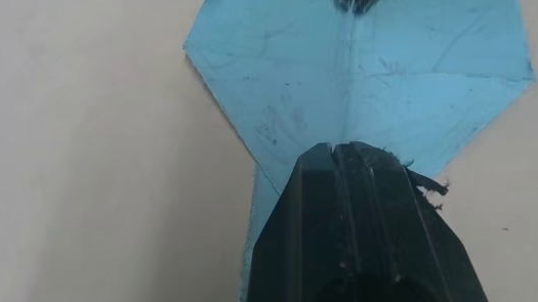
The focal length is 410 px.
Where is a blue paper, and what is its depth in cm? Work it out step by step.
Location: (406, 78)
Endpoints: (211, 89), (517, 10)
Size in the image = √((517 − 211)² + (89 − 10)²) = 316 px
Real size ≈ 9.0 cm
Distance = focal length × real size / size in the image = 410 × 9.0 / 316 = 11.7 cm
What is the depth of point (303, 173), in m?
0.07
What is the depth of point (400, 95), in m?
0.11
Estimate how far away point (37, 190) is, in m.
0.10
